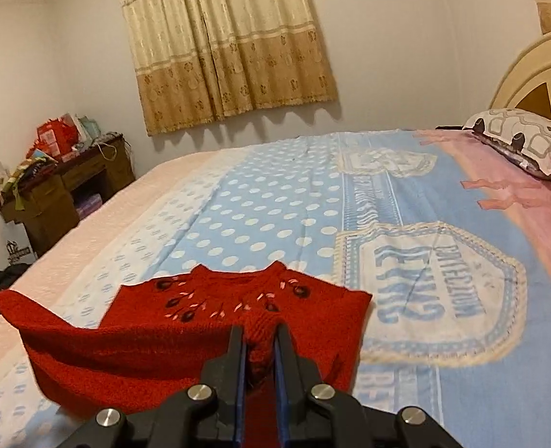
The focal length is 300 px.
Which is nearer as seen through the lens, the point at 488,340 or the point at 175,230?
the point at 488,340

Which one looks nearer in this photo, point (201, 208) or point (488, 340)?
point (488, 340)

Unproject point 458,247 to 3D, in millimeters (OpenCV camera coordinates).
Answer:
(318, 32, 447)

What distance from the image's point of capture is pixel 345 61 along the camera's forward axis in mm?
1849

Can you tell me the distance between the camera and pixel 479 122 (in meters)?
0.945

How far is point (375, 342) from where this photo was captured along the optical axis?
32.6 centimetres

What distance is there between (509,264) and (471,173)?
421 millimetres

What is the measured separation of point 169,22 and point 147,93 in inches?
24.71

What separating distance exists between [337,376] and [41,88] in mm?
3116

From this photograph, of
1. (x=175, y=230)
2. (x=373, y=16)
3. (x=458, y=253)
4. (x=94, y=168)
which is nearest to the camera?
(x=458, y=253)

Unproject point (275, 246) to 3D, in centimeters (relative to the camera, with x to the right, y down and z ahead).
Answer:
(0.1, 4.1, 55.6)

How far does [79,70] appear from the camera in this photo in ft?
6.952

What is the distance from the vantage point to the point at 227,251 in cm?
57.8

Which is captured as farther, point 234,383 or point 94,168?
point 94,168

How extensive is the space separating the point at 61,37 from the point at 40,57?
0.322 meters

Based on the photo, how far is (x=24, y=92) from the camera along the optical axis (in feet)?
5.695

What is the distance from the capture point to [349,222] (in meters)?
0.582

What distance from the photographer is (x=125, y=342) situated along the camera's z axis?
153 millimetres

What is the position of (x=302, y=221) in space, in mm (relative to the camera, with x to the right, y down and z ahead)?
(56, -5, 617)

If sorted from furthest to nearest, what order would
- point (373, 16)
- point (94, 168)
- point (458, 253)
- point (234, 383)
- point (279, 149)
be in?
point (94, 168) > point (373, 16) > point (279, 149) > point (458, 253) > point (234, 383)

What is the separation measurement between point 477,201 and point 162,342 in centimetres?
68.5

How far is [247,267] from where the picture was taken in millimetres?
514

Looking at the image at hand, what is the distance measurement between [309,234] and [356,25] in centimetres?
188.6
